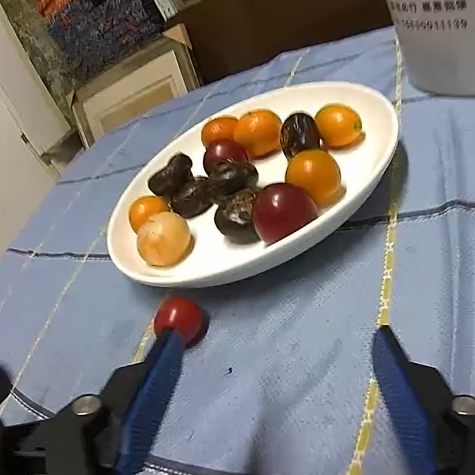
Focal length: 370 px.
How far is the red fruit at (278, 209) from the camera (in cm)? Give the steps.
True span ≈ 3.7 cm
Opposite edges: (253, 224), (307, 194)
Apparent span = √((307 − 253)² + (224 − 194)²) = 62 px
Depth = focal length × true span / apparent span = 370 × 3.7 / 62 = 22.1 cm
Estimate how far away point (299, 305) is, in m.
0.213
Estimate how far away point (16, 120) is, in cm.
116.9
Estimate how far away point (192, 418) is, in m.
0.183
